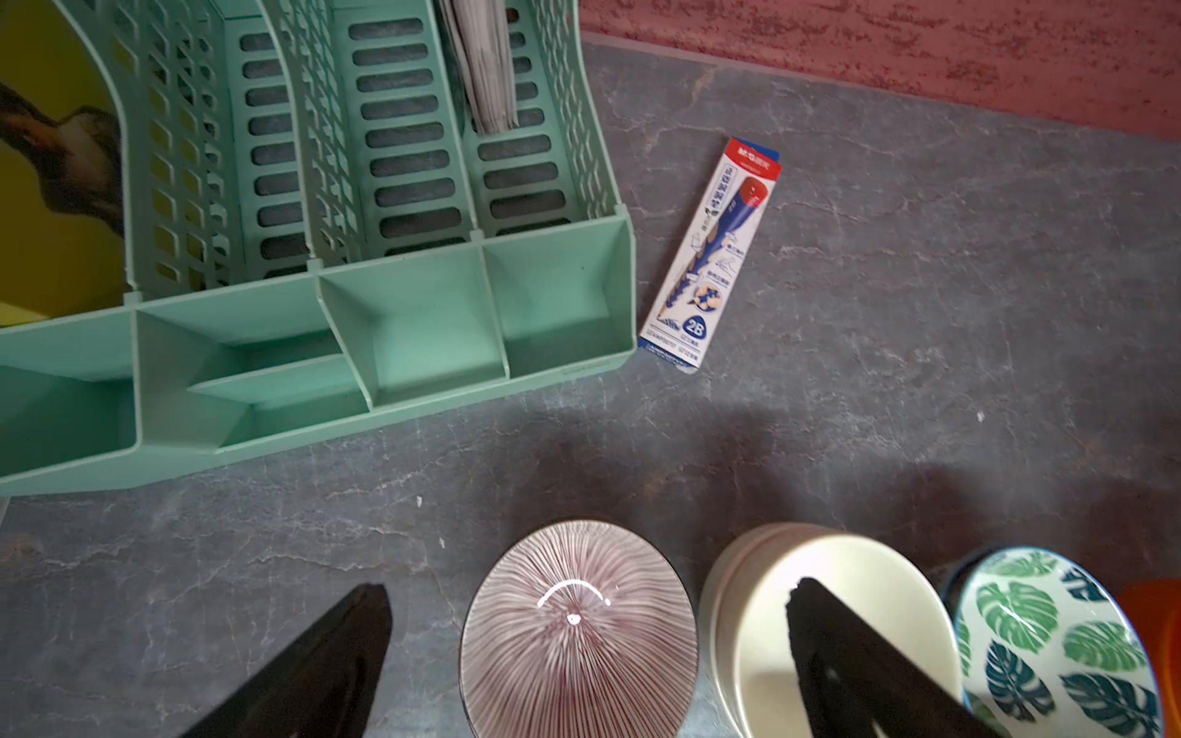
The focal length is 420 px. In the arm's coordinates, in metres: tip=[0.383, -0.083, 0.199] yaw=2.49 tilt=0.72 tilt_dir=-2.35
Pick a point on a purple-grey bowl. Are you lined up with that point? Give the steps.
Purple-grey bowl: pixel (576, 639)
Spot straight below the gripper: (559, 534)
Offset right in the image ~ 0.013 m
Offset up in the image ~ -0.059 m
Image right, in the arm's axes = (cos(yaw), sin(yaw)) = (cos(2.49), sin(2.49)) = (-0.795, 0.606)
Image up, in the arm's axes = (-sin(yaw), cos(yaw)) = (-0.606, -0.795)
Move = offset right * image right + offset up * image up = 0.013 * (-0.795, 0.606) + (-0.059) * (-0.606, -0.795) = (0.025, 0.055) m
Goal = tip + move = (0.383, -0.083) + (0.025, 0.055) = (0.408, -0.028) m
Length of the move = sqrt(0.025**2 + 0.055**2) = 0.060 m
Lined up (within 0.02 m)? 0.060 >= 0.02, so no
